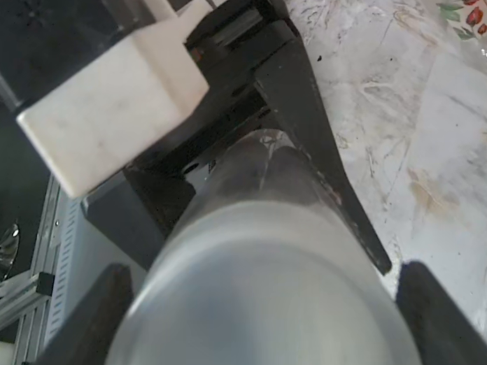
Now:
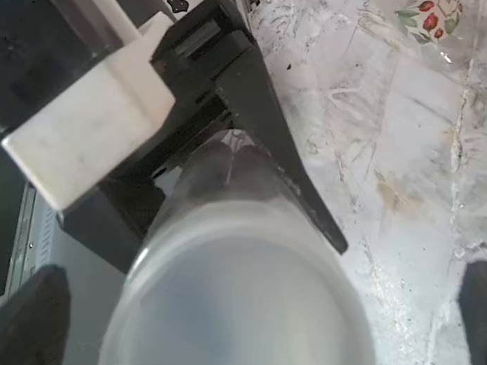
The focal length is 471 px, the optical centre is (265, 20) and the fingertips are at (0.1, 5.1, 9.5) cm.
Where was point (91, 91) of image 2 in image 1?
[115, 68]
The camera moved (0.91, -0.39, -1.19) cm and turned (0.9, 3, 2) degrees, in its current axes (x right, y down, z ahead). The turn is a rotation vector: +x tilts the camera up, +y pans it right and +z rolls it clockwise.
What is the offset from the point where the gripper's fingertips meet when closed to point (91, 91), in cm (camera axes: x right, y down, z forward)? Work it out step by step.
Match in image 1: (115, 68)
Lens distortion: small
With the camera's turn undone = (115, 68) rotated by (-0.9, -3, -2) degrees = (89, 82)
Parallax in y = 82 - 91 = -9 px, too small to triangulate
Depth by eye: about 9.8 cm
Right of the camera = (x - centre x) * depth / focal length = (91 - 265) * 9.8 / 471 = -3.6 cm
Down from the camera = (y - centre y) * depth / focal length = (91 - 20) * 9.8 / 471 = 1.5 cm
From the fingertips = (right, down, depth) - fingertips = (-3.6, 1.5, 9.8) - (0.1, 5.1, 9.5) = (-3.7, -3.6, 0.3) cm
Between the fingers? no
